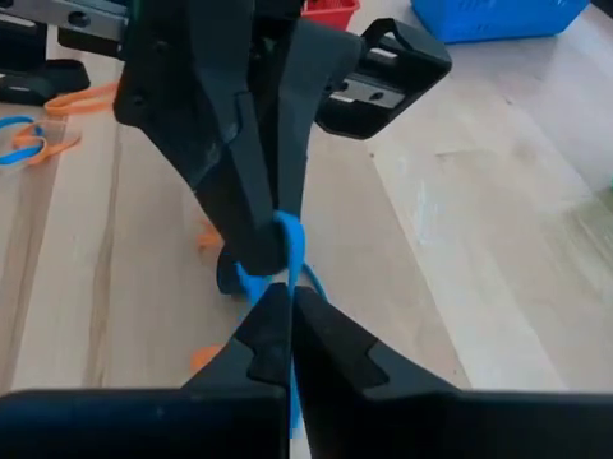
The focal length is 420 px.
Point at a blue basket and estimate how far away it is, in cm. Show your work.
Pixel: (460, 19)
Endpoints: (422, 21), (572, 21)
Span in pixels = 572 - 422 = 150 px
Real span ~ 13.7 cm
Depth = focal length * real span / span in pixels = 420 * 13.7 / 150 = 38.4 cm
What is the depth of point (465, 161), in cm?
30.6
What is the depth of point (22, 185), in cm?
30.2
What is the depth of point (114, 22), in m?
0.127
